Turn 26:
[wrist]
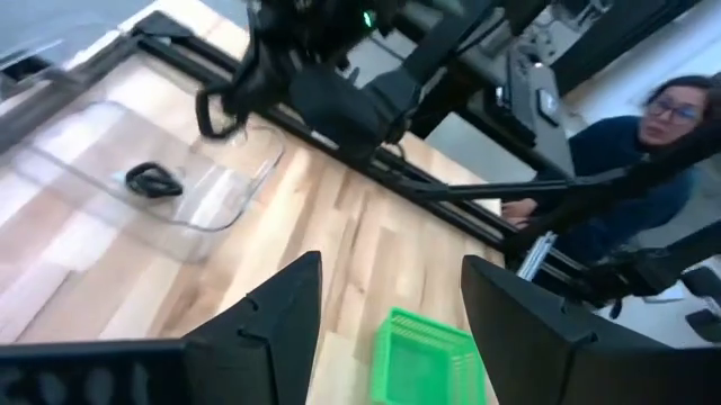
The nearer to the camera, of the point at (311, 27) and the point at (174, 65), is the point at (311, 27).
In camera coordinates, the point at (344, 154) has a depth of 623 millimeters.
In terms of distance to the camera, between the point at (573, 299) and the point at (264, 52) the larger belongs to the point at (573, 299).
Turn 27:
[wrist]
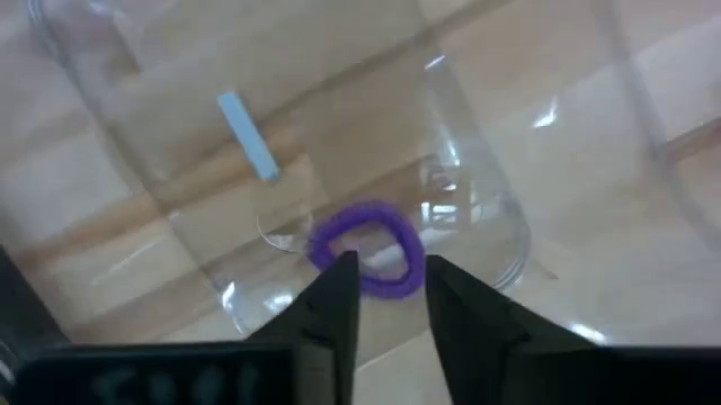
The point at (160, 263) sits 173 millimeters from the camera.
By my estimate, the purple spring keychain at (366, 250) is 176 millimeters from the camera.
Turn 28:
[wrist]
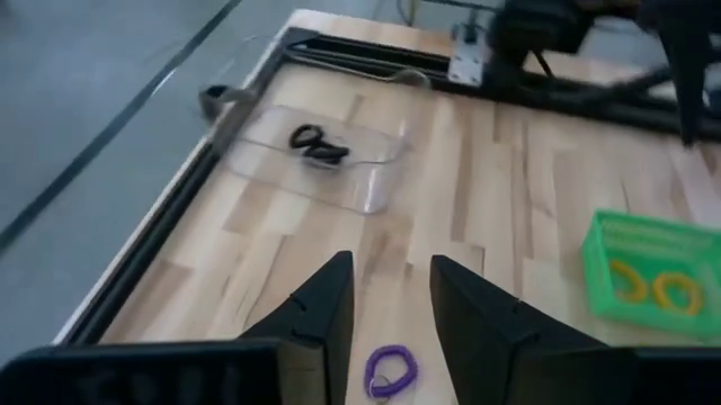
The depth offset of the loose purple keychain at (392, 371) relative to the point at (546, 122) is -223 millimeters.
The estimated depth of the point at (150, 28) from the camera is 2243 millimeters.
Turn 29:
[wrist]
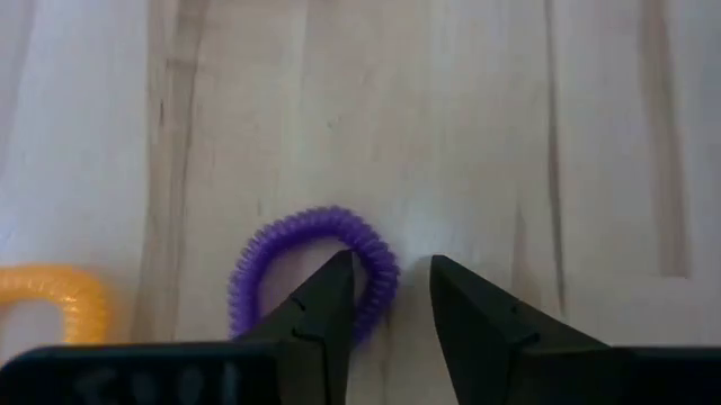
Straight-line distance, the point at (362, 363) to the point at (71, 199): 102 millimeters.
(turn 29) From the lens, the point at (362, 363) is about 108 millimeters away.
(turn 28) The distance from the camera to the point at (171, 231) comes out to 425 millimeters.
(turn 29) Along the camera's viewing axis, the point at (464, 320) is 80 millimeters out.
